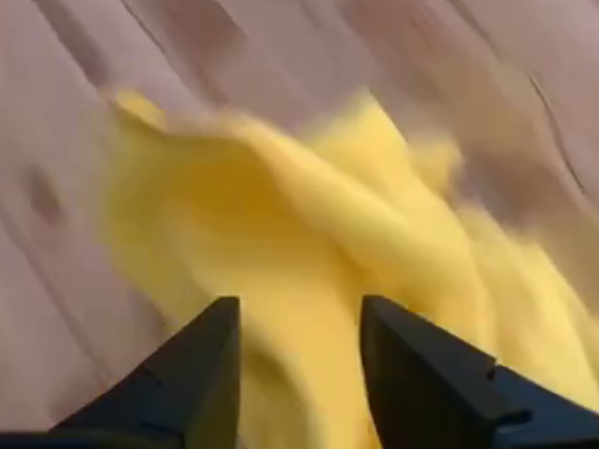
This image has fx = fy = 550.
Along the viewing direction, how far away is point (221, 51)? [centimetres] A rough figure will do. Around 31 cm.
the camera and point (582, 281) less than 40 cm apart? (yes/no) Yes.
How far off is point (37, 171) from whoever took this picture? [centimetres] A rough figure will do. Around 32 cm.
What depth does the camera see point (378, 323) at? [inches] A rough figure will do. Around 4 in.
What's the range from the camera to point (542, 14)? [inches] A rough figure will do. Around 11 in.
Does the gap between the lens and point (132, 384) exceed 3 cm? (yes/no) Yes.
